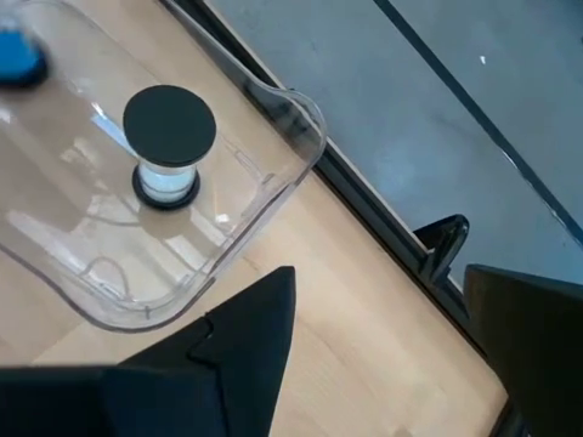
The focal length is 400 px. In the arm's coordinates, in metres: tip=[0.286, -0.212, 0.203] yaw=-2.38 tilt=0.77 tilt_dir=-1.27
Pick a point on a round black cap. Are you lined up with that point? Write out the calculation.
Round black cap: pixel (170, 128)
Going straight down, the gripper lands at: (247, 322)
Gap right in the picture ≈ -0.067 m
Gap up in the picture ≈ 0.095 m
Picture right, in the arm's axes = (cos(yaw), sin(yaw)) = (cos(-2.38), sin(-2.38)) = (-0.724, -0.690)
Picture up, in the arm's axes = (-sin(yaw), cos(yaw)) = (0.690, -0.724)
Move = gap right * picture right + gap up * picture up = -0.067 * (-0.724, -0.690) + 0.095 * (0.690, -0.724) = (0.114, -0.023) m
New position = tip + move = (0.286, -0.212) + (0.114, -0.023) = (0.400, -0.235) m
Distance to move = sqrt(0.114^2 + (-0.023)^2) = 0.116 m
Lined up (within 0.02 m)? 0.116 >= 0.02, so no
